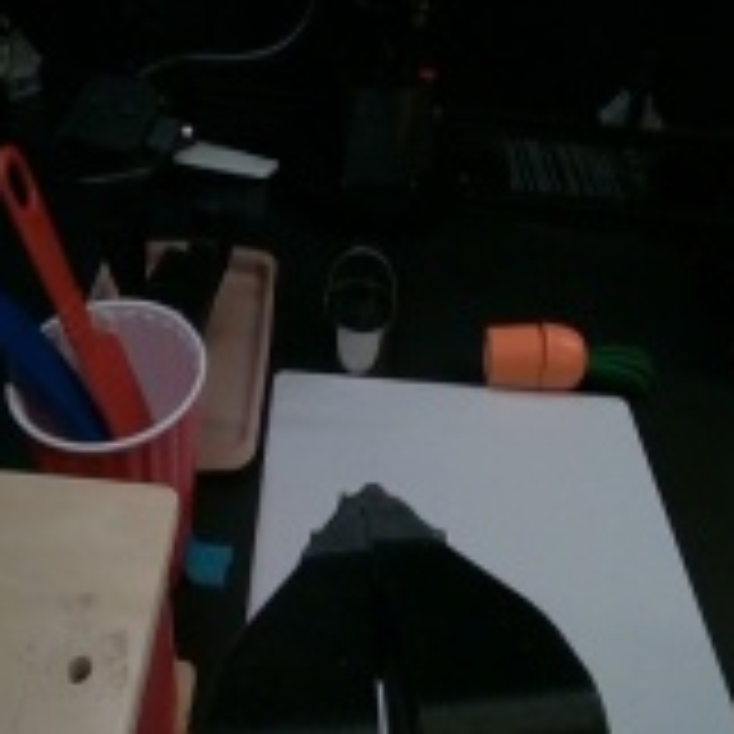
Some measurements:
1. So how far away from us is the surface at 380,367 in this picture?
about 20.5 inches
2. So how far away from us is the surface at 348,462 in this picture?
about 17.7 inches
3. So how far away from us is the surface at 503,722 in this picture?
about 3.0 inches
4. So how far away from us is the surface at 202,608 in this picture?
about 14.6 inches
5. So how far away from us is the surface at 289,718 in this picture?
about 3.3 inches
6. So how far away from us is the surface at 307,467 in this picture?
about 17.5 inches
